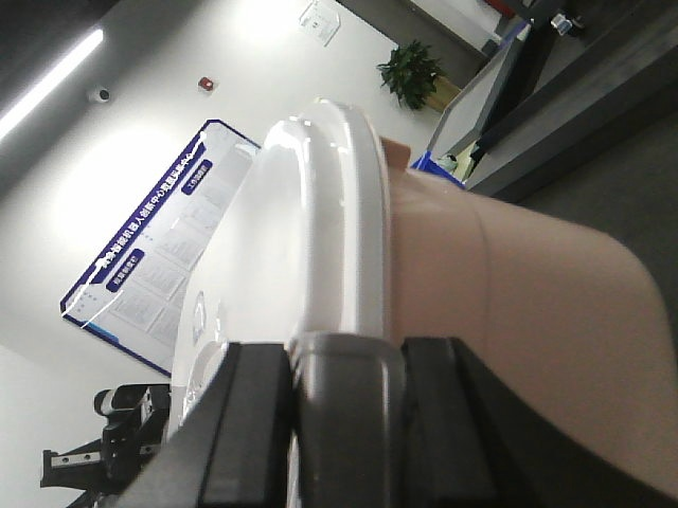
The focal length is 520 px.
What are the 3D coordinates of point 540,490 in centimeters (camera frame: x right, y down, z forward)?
(2.5, 3.2, 6.6)

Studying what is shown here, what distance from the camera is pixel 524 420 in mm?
84

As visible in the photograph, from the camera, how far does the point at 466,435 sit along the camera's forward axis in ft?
0.263

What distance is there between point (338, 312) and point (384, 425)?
1.28 inches

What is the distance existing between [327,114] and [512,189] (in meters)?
0.782

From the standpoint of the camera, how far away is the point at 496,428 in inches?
3.17

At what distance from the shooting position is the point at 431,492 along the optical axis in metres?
0.071

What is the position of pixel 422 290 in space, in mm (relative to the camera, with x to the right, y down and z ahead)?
(24, 16, 151)

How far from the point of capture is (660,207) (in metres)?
0.571

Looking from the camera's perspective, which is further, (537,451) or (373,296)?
(373,296)

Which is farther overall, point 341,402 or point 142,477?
point 341,402

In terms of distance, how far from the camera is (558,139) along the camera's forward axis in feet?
2.623

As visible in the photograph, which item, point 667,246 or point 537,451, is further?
point 667,246

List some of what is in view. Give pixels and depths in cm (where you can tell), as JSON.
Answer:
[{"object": "grey clip", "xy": [345, 414], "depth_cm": 10.3}, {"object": "bin", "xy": [509, 275], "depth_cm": 17.0}, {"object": "potted plant", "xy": [411, 69]}]

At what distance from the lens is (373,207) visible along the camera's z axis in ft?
0.494

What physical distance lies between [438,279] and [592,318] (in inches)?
2.44

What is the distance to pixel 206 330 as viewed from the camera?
26.0 centimetres
